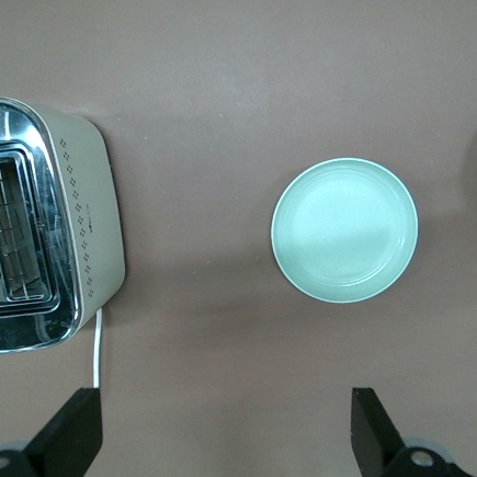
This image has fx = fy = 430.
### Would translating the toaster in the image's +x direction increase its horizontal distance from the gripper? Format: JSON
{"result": false}

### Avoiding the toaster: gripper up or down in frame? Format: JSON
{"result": "down"}

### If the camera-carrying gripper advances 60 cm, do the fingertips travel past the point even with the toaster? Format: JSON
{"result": true}

